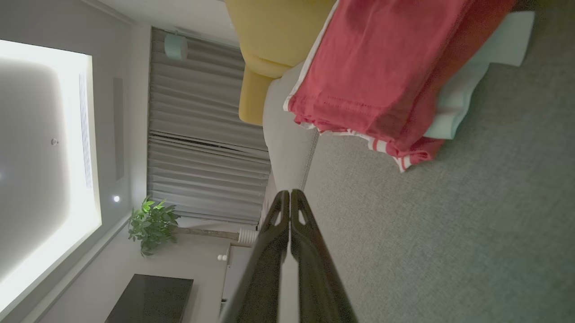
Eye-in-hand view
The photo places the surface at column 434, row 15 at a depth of 11.2 centimeters.
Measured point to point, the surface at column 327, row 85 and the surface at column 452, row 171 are 10.4 centimeters apart.
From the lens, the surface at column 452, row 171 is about 13.4 centimeters away.
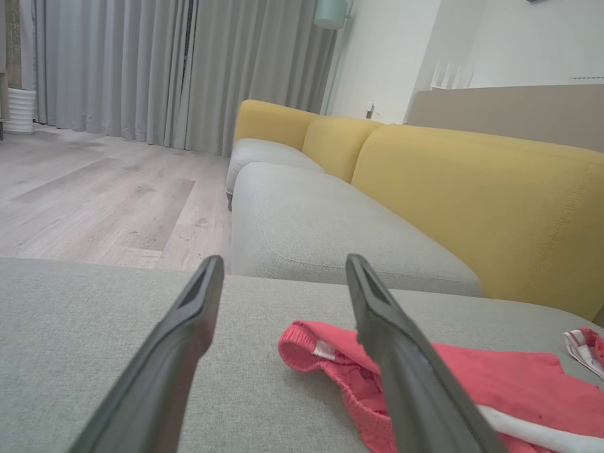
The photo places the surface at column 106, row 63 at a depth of 295.3 centimeters.
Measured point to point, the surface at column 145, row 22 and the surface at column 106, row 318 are 363.2 centimeters apart.
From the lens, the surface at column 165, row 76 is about 313.1 centimeters away.
